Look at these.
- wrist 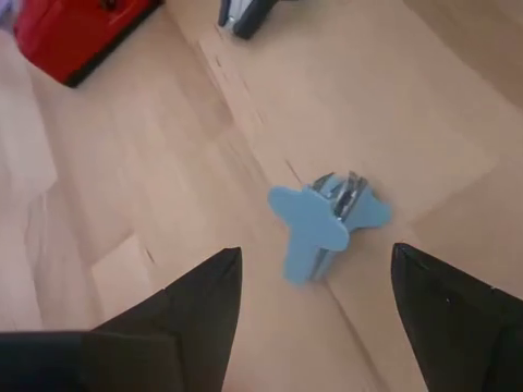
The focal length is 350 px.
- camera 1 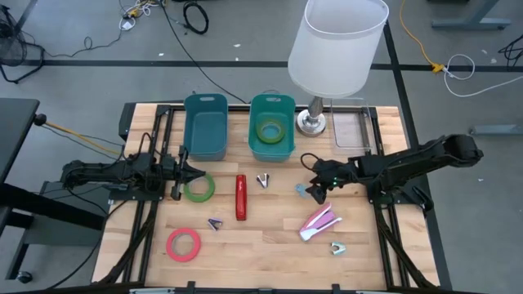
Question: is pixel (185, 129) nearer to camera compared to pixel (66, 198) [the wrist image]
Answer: yes

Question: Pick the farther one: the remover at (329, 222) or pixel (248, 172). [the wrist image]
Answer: pixel (248, 172)

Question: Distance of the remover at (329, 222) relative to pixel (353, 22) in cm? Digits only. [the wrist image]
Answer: 12.4

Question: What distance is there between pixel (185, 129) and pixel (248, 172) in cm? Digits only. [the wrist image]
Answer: 5.7

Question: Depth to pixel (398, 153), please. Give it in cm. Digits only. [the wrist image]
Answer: 16.5

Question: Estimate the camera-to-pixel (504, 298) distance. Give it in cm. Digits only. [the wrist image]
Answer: 6.6

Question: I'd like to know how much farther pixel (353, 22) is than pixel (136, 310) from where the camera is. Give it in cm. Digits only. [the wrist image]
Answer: 12.5

